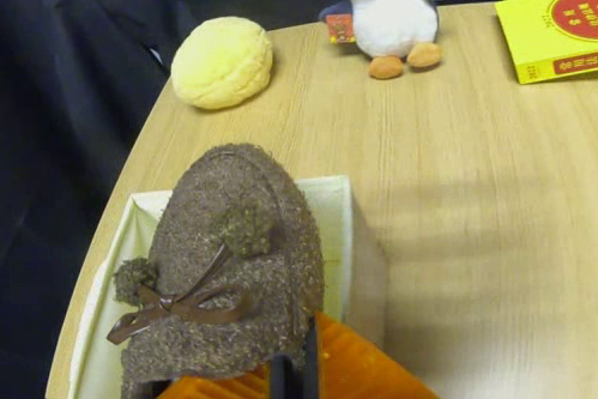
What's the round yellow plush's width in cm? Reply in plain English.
In reality, the round yellow plush is 15.1 cm wide.
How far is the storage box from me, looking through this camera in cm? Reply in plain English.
The distance from the camera to the storage box is 23.0 cm.
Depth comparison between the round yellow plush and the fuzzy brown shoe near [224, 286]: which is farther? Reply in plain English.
Of the round yellow plush and the fuzzy brown shoe near [224, 286], the more remote from the camera is the round yellow plush.
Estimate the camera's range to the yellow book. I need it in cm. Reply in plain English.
Along the camera's viewing axis, the yellow book is 38.2 cm out.
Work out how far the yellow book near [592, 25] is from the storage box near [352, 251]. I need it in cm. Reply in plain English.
distance from the yellow book near [592, 25] to the storage box near [352, 251] is roughly 47.5 cm
